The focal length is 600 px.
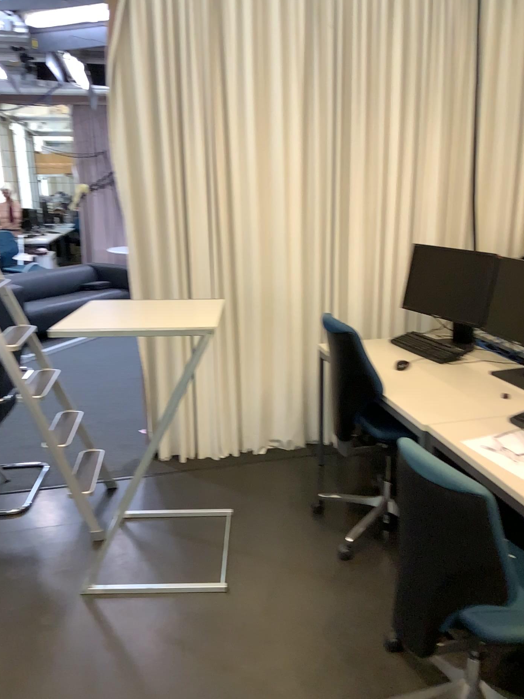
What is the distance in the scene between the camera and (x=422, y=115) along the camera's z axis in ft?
11.0

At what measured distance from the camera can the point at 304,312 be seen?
11.5ft

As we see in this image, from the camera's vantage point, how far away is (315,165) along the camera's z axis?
10.8 ft

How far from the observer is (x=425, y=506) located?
154cm

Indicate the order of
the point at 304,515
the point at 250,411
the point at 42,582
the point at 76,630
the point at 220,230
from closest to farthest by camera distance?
the point at 76,630
the point at 42,582
the point at 304,515
the point at 220,230
the point at 250,411

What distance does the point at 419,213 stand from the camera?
3.50 meters

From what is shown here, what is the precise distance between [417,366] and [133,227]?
168cm

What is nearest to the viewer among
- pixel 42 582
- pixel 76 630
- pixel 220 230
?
pixel 76 630

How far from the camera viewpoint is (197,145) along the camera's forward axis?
3.14 m

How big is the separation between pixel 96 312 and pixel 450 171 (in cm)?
227

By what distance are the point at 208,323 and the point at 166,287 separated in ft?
3.92

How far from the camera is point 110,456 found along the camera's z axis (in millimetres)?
3680

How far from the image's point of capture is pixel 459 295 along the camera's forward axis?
9.86 feet

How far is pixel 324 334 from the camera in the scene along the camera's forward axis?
258 centimetres

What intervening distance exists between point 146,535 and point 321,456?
1160 mm

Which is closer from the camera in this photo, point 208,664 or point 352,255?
point 208,664

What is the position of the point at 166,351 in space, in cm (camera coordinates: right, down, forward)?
(-56, 1, 350)

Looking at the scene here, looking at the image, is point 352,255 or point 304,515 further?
point 352,255

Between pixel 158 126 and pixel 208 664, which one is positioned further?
pixel 158 126

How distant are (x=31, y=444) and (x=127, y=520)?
1.35 m

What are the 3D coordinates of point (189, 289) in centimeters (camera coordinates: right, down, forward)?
(-41, -34, 338)

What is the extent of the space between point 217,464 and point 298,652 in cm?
156

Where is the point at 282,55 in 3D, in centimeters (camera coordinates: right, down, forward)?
(11, -153, 312)
